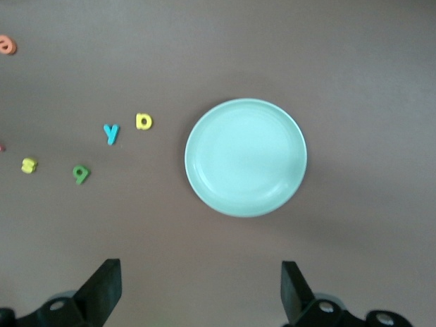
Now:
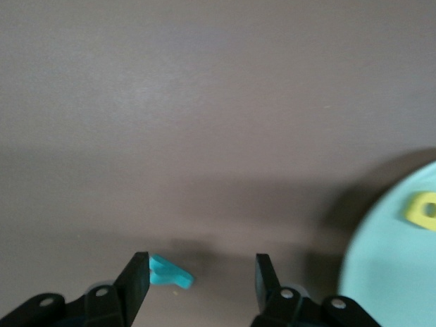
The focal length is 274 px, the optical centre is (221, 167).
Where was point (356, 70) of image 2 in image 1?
[210, 57]
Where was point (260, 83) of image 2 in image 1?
[167, 57]
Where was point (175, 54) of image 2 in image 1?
[130, 36]
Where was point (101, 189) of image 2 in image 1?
[92, 94]
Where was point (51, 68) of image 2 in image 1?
[71, 32]
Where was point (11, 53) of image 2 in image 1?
[53, 22]
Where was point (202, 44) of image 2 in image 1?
[143, 34]
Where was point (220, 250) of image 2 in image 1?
[143, 130]
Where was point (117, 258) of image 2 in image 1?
[97, 128]
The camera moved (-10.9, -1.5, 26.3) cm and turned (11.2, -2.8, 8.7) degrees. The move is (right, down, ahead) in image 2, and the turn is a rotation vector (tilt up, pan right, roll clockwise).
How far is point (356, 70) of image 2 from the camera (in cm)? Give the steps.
In image 1: (210, 57)
Lens distortion: small
With the camera's turn undone = (210, 57) rotated by (-11.2, 2.8, -8.7) degrees = (212, 117)
Shift in x = 212 - 356 = -144 px
Pixels from centre = 212 - 221 = -9 px
Depth = (focal length * move right - pixels from centre * move ahead) / shift = (274 * (-10.9) - (-9) * 26.3) / (-144) = (-2986.6 - (-236.7)) / (-144) = -2749.9 / (-144) = 19.1 cm
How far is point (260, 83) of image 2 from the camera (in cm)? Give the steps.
In image 1: (167, 57)
Lens distortion: small
With the camera's turn undone = (167, 57) rotated by (-11.2, 2.8, -8.7) degrees = (172, 124)
Shift in x = 172 - 260 = -88 px
Pixels from centre = 172 - 221 = -49 px
Depth = (focal length * move right - pixels from centre * move ahead) / shift = (274 * (-10.9) - (-49) * 26.3) / (-88) = (-2986.6 - (-1288.7)) / (-88) = -1697.9 / (-88) = 19.3 cm
